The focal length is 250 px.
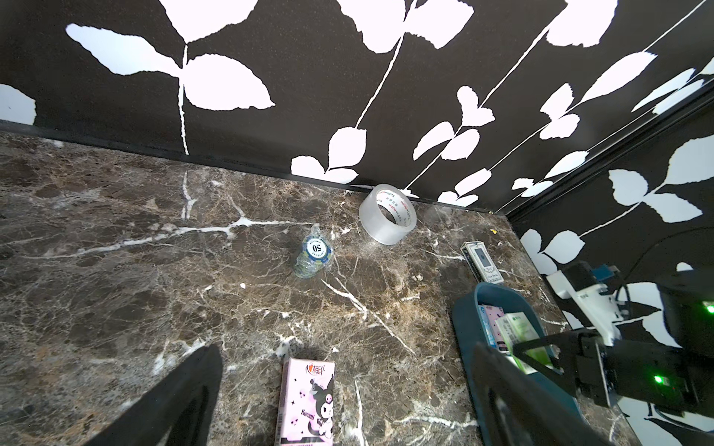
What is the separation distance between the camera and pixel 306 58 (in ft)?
1.028

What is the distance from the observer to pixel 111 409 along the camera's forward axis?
7.96 inches

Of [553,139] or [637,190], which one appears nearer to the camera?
[553,139]

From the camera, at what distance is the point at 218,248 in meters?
0.310

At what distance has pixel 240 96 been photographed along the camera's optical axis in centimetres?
33.2

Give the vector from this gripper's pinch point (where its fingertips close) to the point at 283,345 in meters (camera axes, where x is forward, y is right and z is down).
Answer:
(0.193, -0.078, 0.089)

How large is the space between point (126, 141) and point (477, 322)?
0.554 m

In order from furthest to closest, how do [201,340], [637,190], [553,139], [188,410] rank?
[637,190]
[553,139]
[201,340]
[188,410]

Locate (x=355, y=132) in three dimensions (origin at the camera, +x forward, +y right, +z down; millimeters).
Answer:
(426, 8, -134)

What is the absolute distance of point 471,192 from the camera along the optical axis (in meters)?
0.672

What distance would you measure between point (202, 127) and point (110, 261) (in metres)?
0.193

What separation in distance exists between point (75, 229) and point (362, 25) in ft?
1.217

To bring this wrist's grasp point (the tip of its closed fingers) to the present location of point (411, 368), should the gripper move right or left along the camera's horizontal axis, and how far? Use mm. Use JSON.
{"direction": "right", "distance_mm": 85}

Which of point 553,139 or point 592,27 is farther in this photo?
point 553,139

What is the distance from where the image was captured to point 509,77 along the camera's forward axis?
1.319 feet

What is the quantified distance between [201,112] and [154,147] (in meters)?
0.087

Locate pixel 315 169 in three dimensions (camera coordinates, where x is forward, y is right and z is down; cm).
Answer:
(47.6, -6.7, -8.3)

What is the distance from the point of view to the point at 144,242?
0.275 meters

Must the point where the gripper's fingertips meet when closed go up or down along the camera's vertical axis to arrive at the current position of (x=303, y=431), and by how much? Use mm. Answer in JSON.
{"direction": "down", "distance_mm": 137}

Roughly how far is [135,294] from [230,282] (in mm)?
86

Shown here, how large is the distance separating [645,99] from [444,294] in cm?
56.2

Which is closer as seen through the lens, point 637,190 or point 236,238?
point 236,238

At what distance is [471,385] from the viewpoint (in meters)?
0.374

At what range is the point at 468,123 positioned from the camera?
46.6 centimetres

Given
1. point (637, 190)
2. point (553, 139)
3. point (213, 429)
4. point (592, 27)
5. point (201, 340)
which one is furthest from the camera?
point (637, 190)

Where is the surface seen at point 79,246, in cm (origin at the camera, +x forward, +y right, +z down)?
(24.6, -26.7, 2.8)

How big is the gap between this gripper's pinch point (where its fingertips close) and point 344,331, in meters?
0.255
